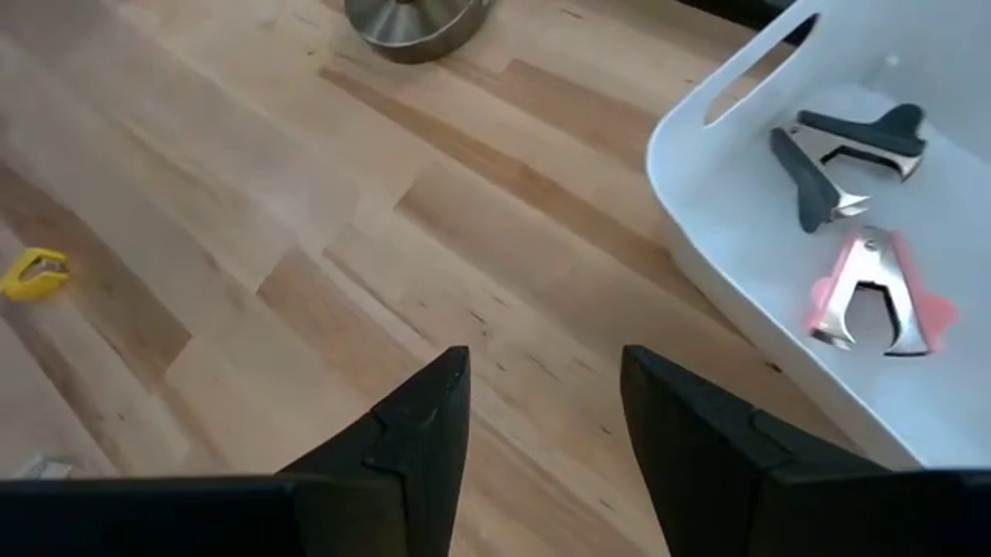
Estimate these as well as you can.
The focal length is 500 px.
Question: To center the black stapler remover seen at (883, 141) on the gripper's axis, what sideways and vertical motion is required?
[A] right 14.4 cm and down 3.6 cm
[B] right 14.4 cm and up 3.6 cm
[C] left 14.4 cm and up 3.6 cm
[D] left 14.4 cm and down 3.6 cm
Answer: [B]

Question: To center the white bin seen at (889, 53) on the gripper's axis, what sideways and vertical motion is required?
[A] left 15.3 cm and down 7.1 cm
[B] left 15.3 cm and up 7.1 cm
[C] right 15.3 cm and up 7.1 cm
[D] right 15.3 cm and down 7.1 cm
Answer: [C]

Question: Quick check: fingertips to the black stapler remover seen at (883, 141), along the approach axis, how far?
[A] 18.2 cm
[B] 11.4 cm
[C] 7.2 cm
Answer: [B]

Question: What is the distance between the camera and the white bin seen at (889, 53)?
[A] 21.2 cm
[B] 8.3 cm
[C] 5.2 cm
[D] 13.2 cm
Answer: [A]

